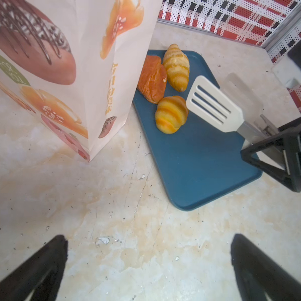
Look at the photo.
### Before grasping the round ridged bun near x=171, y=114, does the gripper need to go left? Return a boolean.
false

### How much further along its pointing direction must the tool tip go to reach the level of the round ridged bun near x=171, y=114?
272 mm

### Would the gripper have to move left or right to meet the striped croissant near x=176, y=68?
right

